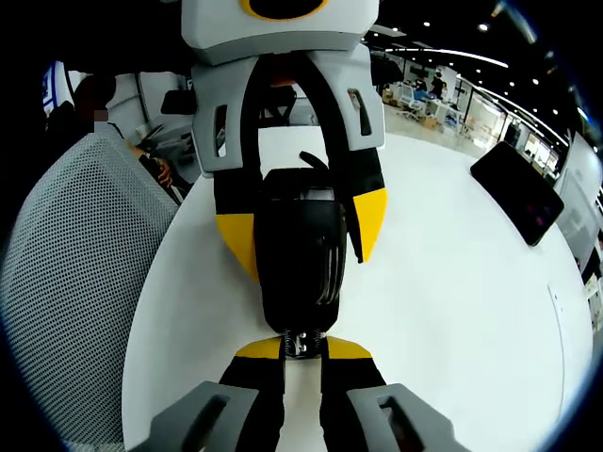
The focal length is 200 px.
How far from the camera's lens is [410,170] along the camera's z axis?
26.6 centimetres

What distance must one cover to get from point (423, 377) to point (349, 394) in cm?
9.9

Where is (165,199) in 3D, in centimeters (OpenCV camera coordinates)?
(-19.0, -5.5, 22.4)

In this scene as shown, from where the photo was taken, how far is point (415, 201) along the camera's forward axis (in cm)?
21.9

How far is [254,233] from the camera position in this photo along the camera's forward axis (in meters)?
0.101

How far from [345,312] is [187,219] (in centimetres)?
18.8

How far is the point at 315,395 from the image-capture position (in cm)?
10.0

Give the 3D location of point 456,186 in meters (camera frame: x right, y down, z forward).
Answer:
(0.255, -0.087, 0.253)

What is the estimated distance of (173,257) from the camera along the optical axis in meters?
0.164

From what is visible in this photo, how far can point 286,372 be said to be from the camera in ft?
0.362

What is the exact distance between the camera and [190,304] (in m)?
0.135

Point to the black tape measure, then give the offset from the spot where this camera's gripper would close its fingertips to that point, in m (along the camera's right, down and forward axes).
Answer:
(300,255), offset (-0.006, -0.054, -0.033)

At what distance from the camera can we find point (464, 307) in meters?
0.132

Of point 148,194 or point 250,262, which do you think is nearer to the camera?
point 250,262

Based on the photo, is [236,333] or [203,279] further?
[203,279]

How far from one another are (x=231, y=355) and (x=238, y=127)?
5.49 inches

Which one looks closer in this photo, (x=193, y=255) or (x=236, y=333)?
(x=236, y=333)

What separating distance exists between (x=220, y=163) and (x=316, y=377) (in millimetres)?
140
